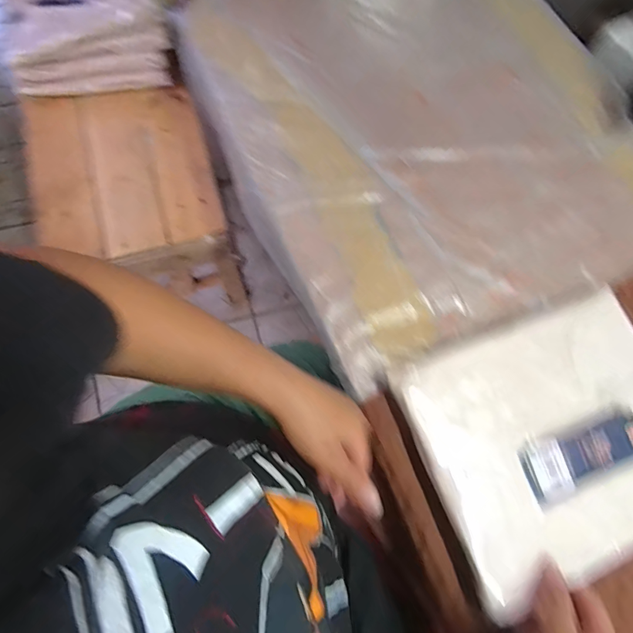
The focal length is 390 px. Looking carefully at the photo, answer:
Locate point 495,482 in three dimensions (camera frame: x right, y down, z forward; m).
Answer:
(0.151, 0.139, 0.329)

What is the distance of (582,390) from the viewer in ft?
1.199

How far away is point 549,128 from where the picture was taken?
472 millimetres

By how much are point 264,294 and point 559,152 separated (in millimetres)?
790

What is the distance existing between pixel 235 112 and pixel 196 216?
22.3cm

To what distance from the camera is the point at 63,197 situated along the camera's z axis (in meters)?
0.653

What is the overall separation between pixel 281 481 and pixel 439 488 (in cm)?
13.4

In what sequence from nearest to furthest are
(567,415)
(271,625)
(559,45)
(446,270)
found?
(271,625) < (567,415) < (446,270) < (559,45)

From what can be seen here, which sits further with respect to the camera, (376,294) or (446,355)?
(376,294)

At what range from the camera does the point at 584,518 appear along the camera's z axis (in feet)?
1.095

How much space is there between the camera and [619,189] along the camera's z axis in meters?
0.450

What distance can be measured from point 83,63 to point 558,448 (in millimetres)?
892

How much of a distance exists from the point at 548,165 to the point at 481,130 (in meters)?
0.089

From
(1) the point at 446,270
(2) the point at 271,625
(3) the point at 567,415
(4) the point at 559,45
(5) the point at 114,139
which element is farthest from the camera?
(5) the point at 114,139

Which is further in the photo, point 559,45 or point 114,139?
point 114,139

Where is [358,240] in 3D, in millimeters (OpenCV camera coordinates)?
(46, -84, 431)

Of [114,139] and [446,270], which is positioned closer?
[446,270]

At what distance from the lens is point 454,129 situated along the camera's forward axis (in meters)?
0.484

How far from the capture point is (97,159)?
66.7cm

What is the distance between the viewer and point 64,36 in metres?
0.645

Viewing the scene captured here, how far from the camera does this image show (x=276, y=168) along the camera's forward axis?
0.445 meters

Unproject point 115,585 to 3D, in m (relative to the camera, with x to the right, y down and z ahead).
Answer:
(-0.077, 0.104, 0.152)

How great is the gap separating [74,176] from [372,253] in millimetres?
553
